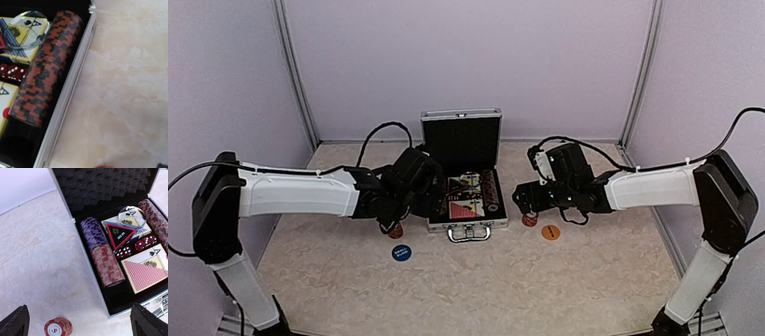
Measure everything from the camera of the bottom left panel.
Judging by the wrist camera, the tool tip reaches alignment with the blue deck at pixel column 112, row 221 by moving up.
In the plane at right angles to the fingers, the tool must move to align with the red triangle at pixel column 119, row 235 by 3.1 in right and 0.7 in up.
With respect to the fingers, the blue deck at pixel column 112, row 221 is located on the right.
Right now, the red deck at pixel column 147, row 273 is 6.0 in from the gripper tips.
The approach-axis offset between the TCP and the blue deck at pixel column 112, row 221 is 7.5 in.
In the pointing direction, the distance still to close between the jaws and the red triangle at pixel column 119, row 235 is 5.9 in.
